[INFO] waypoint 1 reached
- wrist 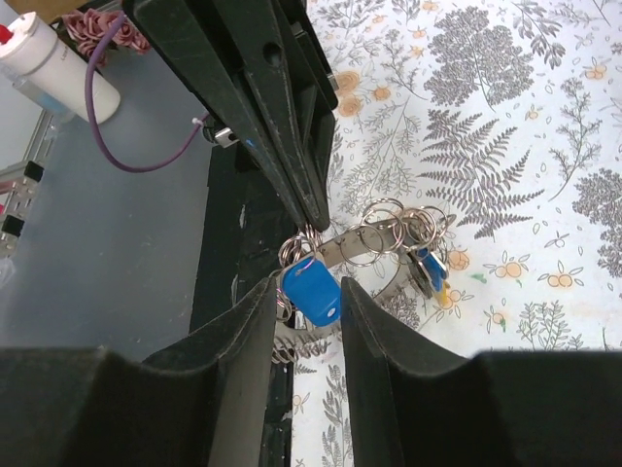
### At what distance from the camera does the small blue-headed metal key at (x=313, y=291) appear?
~17.2 centimetres.

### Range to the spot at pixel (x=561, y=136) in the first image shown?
~34.0 centimetres.

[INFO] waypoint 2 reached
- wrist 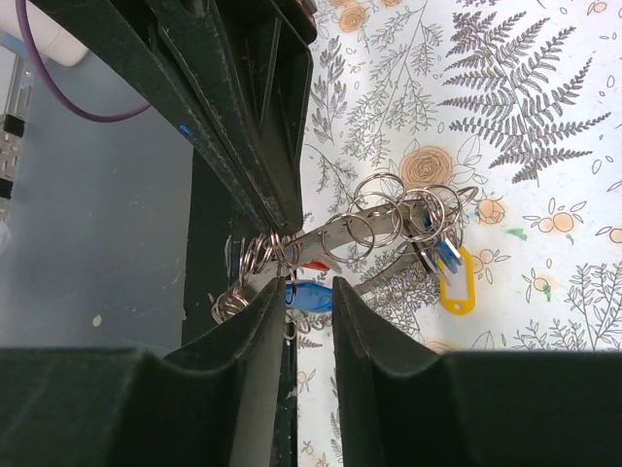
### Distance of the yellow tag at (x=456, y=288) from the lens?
~26.4 centimetres.

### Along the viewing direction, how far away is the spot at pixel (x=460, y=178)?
~27.9 centimetres.

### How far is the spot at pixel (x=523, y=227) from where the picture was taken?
~25.3 centimetres.

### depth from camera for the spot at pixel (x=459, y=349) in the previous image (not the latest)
~30.4 centimetres.

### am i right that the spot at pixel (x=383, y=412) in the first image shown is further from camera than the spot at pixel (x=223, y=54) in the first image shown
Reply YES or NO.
NO.

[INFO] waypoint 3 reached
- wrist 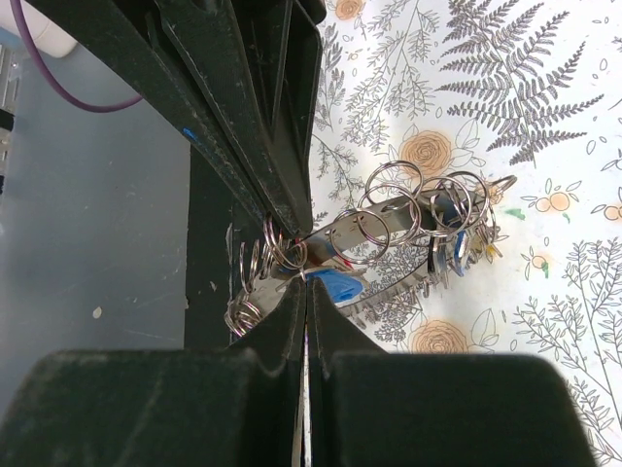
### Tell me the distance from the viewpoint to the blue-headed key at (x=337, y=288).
~18.0 centimetres.

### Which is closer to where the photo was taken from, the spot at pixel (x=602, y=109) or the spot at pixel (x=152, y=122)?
The spot at pixel (x=602, y=109).

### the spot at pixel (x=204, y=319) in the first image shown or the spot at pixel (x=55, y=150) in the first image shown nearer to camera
The spot at pixel (x=204, y=319) in the first image shown.

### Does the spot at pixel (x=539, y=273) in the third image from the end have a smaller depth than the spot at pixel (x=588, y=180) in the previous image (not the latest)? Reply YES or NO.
NO.

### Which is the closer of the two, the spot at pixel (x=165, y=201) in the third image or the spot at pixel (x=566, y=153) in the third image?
The spot at pixel (x=566, y=153) in the third image.

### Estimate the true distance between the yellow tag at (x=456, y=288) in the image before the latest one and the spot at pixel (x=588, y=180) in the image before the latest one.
~10.8 centimetres.

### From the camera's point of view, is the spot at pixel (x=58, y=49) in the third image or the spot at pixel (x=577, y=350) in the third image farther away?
The spot at pixel (x=58, y=49) in the third image.

